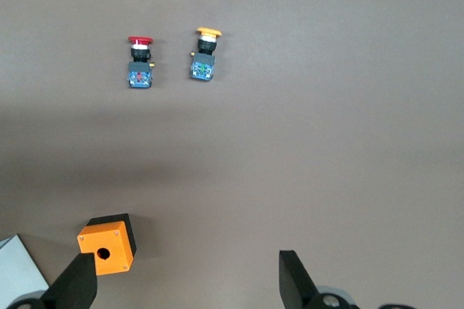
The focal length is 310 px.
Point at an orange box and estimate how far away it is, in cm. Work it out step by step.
Position in the image: (106, 236)
Endpoints: (101, 216), (112, 272)
Size in the image = √((112 - 101)² + (272 - 216)²) = 57 px
Actual size ≈ 9.9 cm
Depth = focal length × actual size / size in the image = 310 × 9.9 / 57 = 53.8 cm
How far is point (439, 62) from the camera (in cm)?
51.1
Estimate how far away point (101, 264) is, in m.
0.523
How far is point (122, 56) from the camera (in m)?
0.506
